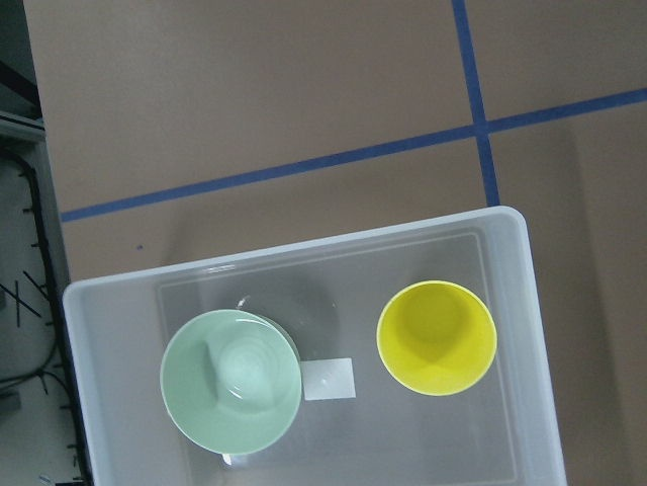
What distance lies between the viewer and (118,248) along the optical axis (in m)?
0.441

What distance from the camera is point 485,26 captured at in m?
0.374

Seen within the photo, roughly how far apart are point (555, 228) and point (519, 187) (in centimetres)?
4.2

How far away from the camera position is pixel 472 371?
0.320 metres

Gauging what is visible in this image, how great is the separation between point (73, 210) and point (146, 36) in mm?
176

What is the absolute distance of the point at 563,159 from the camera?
36.6 cm

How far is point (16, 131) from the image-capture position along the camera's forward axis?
115.4 centimetres

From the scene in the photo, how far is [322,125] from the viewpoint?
0.401 meters

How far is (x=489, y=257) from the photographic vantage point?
0.377m

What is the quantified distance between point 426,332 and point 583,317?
12.2 centimetres

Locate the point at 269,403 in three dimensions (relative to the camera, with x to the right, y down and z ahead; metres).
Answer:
(-0.048, 0.140, 0.417)

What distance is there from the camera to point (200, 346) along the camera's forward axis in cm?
41.6

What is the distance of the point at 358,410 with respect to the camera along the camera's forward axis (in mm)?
403

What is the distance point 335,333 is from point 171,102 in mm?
254

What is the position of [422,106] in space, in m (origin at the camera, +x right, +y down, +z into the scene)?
(0.080, -0.114, 0.385)

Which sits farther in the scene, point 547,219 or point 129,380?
point 129,380

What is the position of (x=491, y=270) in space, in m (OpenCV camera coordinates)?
(0.135, 0.020, 0.377)

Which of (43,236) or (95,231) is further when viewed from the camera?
(43,236)

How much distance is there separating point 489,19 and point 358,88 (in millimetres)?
116

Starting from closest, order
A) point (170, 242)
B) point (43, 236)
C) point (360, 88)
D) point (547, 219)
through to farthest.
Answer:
1. point (547, 219)
2. point (360, 88)
3. point (170, 242)
4. point (43, 236)

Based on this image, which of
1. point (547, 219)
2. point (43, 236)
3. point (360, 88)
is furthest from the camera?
point (43, 236)

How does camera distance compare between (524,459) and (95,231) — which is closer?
(524,459)

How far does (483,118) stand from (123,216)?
1.080 ft
